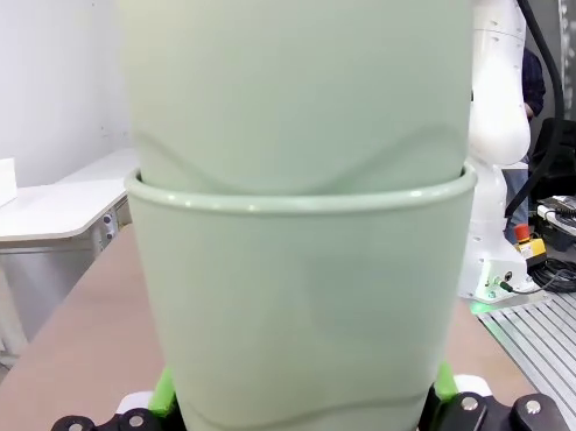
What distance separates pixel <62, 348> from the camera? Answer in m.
I'd say 0.474 m.
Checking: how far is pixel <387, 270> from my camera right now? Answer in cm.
It's 7.2 cm away.
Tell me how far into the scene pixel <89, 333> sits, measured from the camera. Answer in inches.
Maybe 20.1 in.
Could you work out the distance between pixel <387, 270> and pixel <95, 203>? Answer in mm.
Around 1266 mm.
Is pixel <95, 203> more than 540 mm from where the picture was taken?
yes
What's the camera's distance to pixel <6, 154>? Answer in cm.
It's roughly 174.0 cm from the lens.
